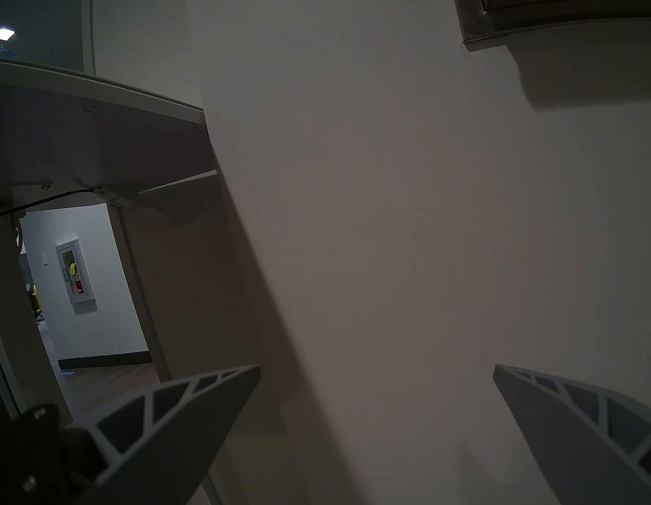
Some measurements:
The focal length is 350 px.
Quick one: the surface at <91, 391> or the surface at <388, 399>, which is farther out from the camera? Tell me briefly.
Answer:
The surface at <91, 391> is deeper.
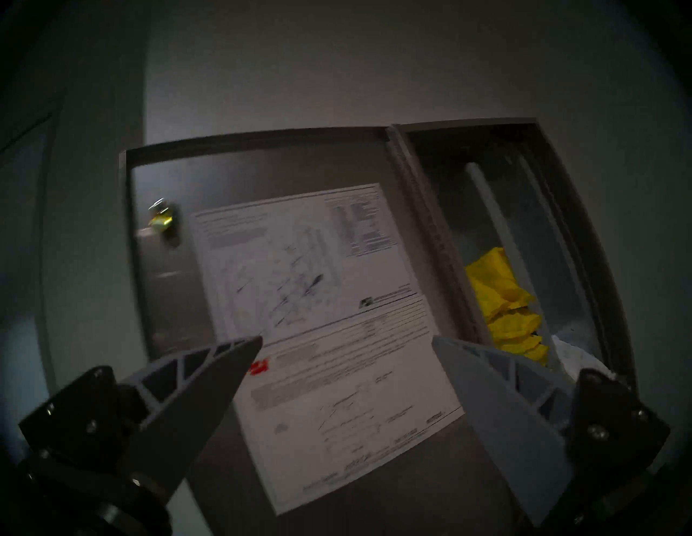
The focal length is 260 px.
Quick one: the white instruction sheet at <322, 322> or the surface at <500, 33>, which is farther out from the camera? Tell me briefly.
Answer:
The surface at <500, 33> is deeper.
